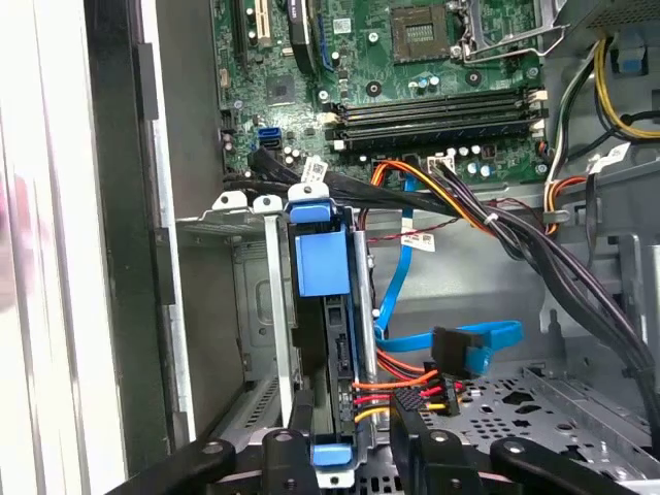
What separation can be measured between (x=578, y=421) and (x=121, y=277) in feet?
0.818

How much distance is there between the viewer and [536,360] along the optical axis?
0.321m

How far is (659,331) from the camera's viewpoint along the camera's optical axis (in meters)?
0.163

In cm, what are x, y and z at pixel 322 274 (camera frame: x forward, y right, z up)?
(17.4, -0.2, -1.0)

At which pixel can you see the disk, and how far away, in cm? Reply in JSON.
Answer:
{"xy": [335, 352], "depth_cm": 17.9}

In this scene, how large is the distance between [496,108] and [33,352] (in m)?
0.429

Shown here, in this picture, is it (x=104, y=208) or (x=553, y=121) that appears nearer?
(x=104, y=208)

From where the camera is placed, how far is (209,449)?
0.107 m

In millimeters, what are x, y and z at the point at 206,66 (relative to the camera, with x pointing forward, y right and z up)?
(292, -87, 133)

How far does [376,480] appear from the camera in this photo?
18.7 cm

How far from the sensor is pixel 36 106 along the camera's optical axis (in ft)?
1.150

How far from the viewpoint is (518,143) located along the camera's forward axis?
0.306 m

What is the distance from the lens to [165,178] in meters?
0.168

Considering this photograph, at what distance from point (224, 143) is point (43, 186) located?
0.575 feet

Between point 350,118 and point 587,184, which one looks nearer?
point 587,184

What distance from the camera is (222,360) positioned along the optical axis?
0.273 m

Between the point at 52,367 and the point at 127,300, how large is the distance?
260mm

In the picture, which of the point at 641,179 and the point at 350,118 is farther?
the point at 350,118
